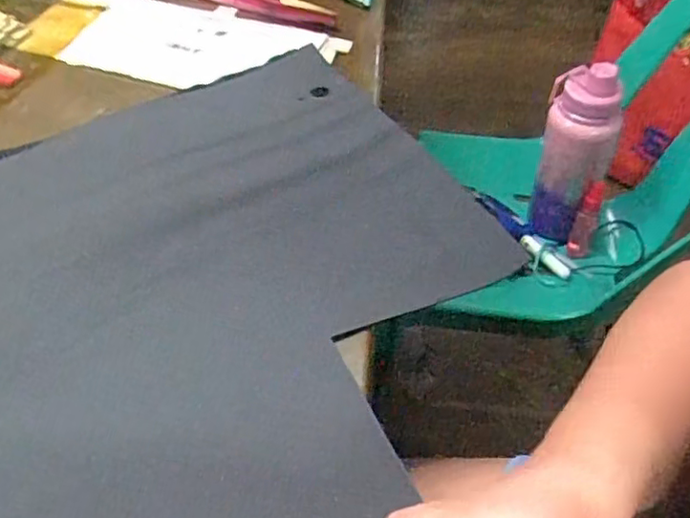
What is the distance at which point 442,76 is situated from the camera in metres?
2.041

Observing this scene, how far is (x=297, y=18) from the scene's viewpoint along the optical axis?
2.303ft

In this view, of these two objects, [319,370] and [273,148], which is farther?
[273,148]

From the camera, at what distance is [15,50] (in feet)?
2.166

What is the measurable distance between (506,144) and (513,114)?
4.494 feet

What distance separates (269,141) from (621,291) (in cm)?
47.6

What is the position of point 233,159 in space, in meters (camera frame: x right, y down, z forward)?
(-0.094, -0.084, 0.534)

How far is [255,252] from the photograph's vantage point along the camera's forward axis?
1.541ft

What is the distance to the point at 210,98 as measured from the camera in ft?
1.941

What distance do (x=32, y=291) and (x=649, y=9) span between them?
153.9cm

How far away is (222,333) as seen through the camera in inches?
16.39

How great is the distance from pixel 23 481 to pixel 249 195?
26.0 cm

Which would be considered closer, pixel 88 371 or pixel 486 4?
pixel 88 371

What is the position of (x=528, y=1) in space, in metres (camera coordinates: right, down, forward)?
(0.543, -0.761, 1.908)

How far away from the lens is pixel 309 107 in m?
0.584

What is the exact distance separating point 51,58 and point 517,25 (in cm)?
164.5

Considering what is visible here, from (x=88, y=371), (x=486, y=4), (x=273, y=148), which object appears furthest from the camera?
(x=486, y=4)

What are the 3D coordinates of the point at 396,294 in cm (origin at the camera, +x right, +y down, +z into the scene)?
(3.6, 2.6, 44.9)

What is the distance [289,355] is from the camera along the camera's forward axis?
41.1cm

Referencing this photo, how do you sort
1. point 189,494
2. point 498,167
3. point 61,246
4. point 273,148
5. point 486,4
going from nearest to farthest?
point 189,494 → point 61,246 → point 273,148 → point 498,167 → point 486,4

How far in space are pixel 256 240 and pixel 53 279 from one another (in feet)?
0.476

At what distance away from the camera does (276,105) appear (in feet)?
1.894

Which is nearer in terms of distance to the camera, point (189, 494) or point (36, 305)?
point (189, 494)
